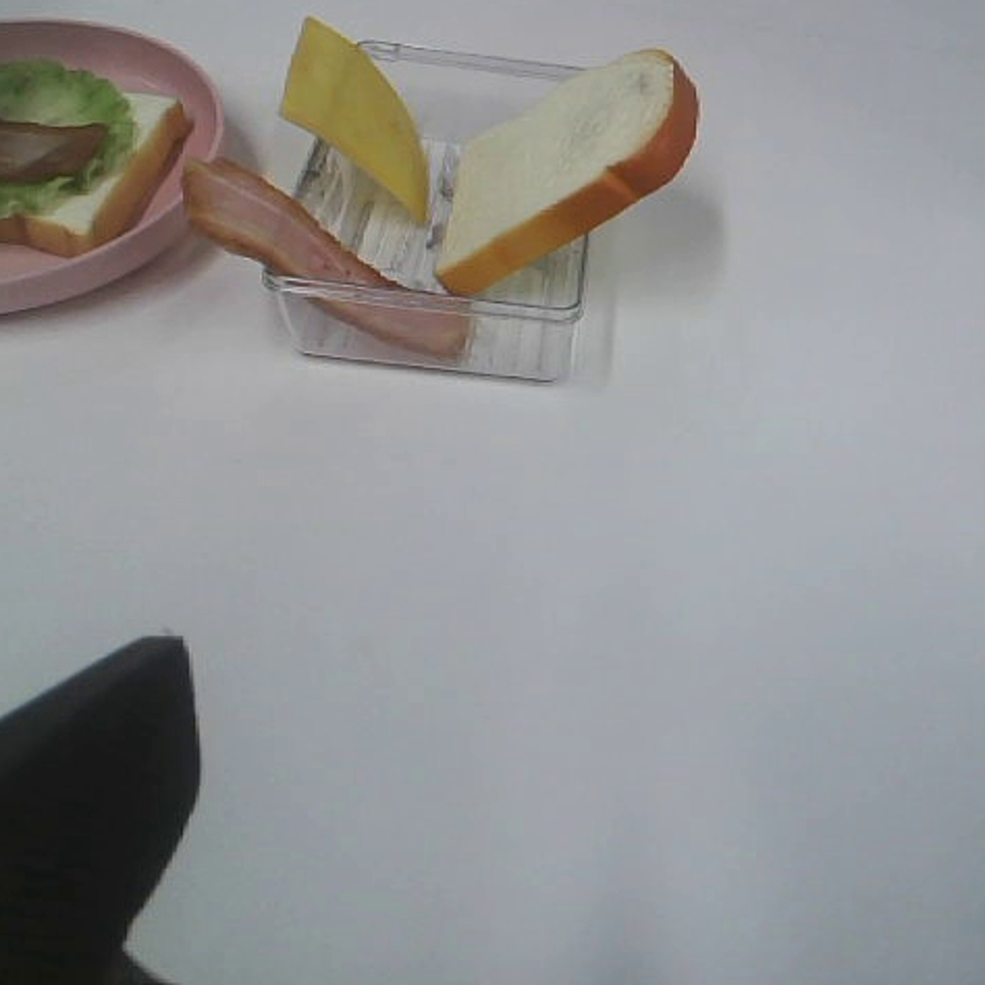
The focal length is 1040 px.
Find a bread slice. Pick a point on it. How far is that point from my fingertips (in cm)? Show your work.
Where the fingertips would meet: at (624, 719), depth ≈ 12.0 cm
Bread slice: at (611, 134), depth ≈ 44.4 cm
Ahead = object depth − fingertip depth = 44.4 − 12.0 = 32.4 cm
Right of the fingertips ≈ -0.5 cm
Down from the fingertips ≈ -16.6 cm
Distance = √(ahead² + right² + down²) = √(32.4² + (-0.5)² + (-16.6)²) = 36.4 cm
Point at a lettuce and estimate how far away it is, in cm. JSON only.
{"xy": [48, 92], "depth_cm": 50.5}
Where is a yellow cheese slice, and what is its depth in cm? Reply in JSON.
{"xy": [339, 96], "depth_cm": 49.1}
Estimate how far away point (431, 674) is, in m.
0.37
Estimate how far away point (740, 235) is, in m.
0.53
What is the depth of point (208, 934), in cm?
31.1
